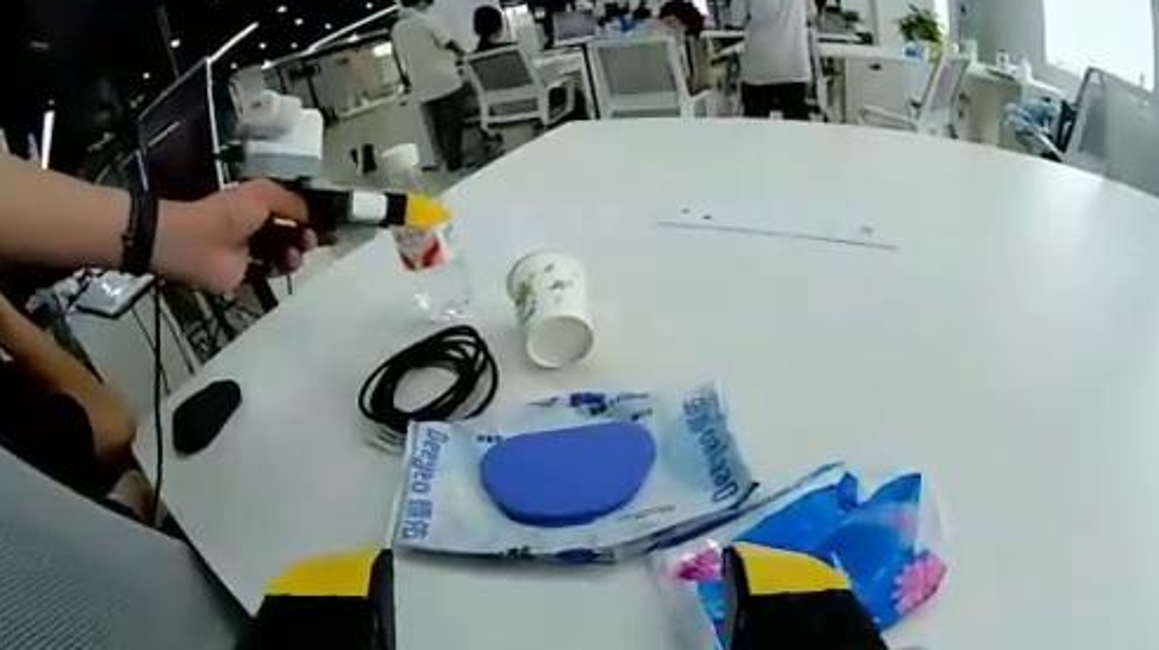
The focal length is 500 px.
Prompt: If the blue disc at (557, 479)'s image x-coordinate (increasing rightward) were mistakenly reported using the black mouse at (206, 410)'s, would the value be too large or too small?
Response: too small

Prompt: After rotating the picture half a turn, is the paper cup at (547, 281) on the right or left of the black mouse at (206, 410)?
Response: left

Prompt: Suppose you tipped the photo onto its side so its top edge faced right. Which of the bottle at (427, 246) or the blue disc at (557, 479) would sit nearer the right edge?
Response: the bottle

